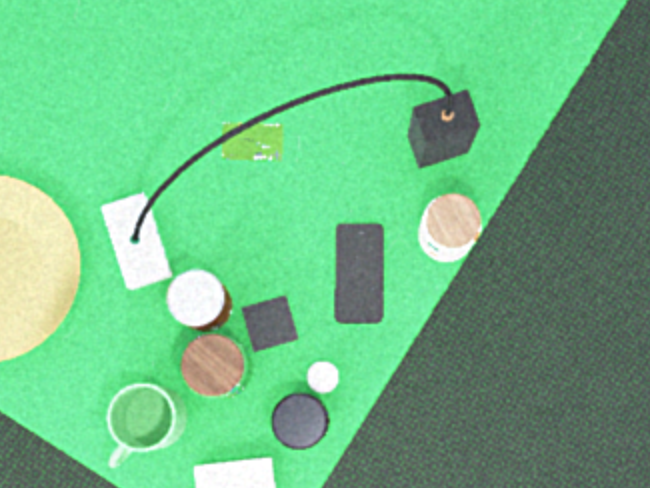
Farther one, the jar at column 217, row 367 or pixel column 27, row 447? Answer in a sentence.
My answer is pixel column 27, row 447.
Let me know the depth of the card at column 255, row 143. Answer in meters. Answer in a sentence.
It's 1.53 meters away.
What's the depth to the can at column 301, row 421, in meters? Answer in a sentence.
It's about 1.36 meters away.
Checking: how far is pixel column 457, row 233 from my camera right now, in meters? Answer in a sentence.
The camera is 1.39 meters from pixel column 457, row 233.
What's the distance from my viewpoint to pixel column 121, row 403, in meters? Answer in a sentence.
It's about 1.42 meters away.
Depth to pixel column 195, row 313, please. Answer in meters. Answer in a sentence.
It's about 1.39 meters away.
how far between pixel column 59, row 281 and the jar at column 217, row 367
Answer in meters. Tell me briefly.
Somewhere around 0.28 meters.
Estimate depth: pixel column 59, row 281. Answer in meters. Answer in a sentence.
That's 1.50 meters.
